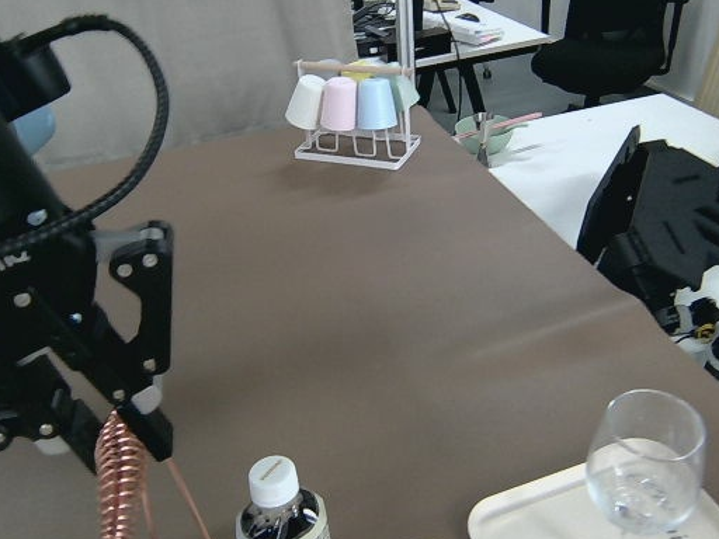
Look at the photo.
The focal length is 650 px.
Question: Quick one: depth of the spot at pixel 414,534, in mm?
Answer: 623 mm or so.

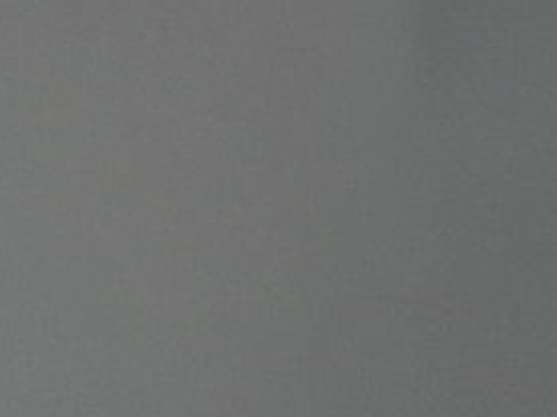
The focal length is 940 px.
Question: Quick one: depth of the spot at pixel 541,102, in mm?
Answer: 378 mm or so.

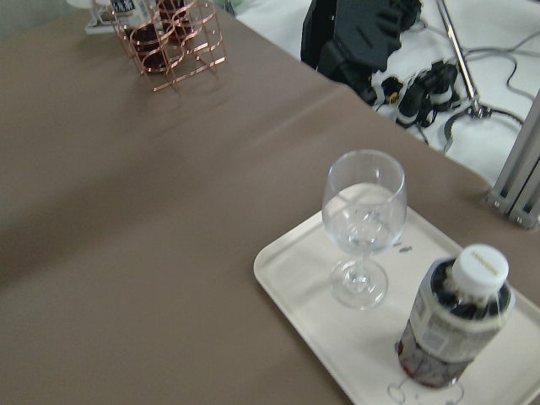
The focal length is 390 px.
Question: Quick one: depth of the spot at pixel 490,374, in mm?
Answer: 401 mm or so.

